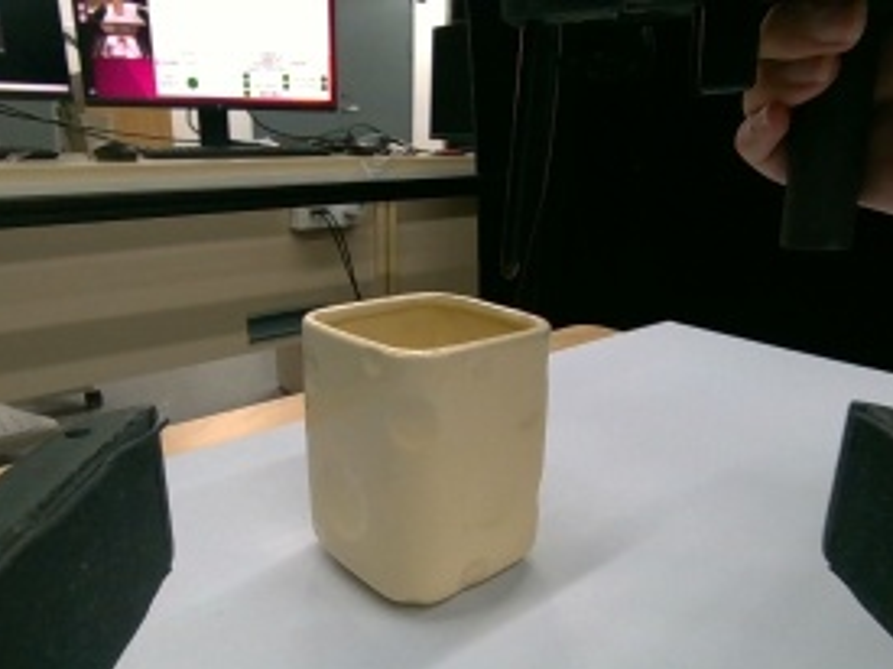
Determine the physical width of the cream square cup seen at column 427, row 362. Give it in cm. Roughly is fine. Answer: 10 cm
